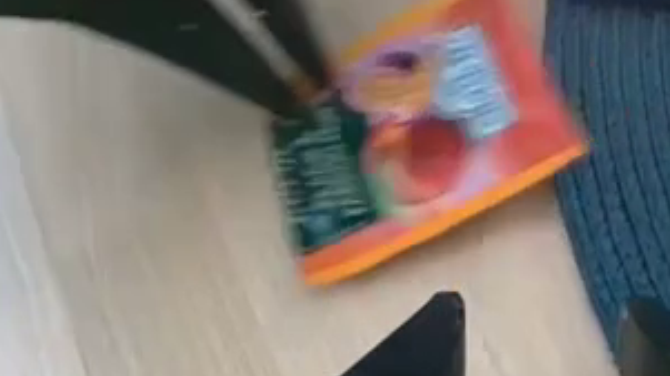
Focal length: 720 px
Estimate how far from the lens the surface at (81, 345) is. (Unit: cm) Return JSON.
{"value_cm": 20.8}
Estimate how far from the lens the surface at (664, 150) is. (Unit: cm) Return JSON.
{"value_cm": 16.5}
Estimate how far from the lens the surface at (103, 154) is. (Unit: cm) Return JSON.
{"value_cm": 22.9}
Estimate how far from the lens the surface at (61, 281) is. (Unit: cm) Return JSON.
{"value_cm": 21.7}
Estimate how far from the lens the surface at (38, 83) is. (Unit: cm) Return JSON.
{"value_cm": 24.8}
Estimate how far from the lens the surface at (263, 145) is. (Unit: cm) Return JSON.
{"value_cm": 20.9}
